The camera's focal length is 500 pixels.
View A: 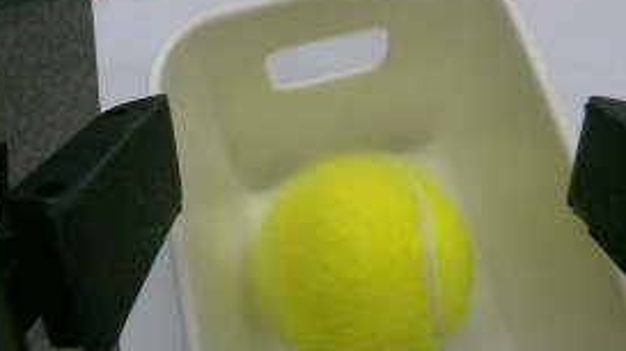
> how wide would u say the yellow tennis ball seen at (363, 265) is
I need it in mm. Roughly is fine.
approx. 68 millimetres
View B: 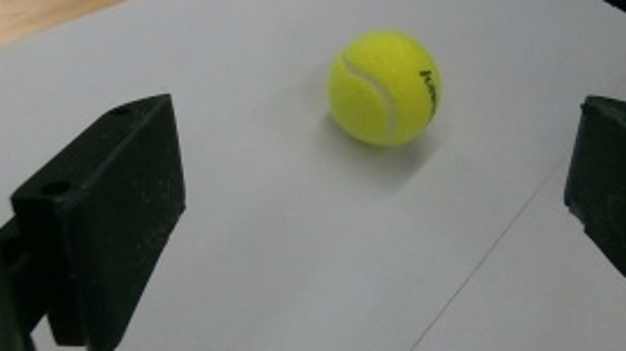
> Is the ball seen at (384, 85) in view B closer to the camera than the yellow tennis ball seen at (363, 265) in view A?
nope
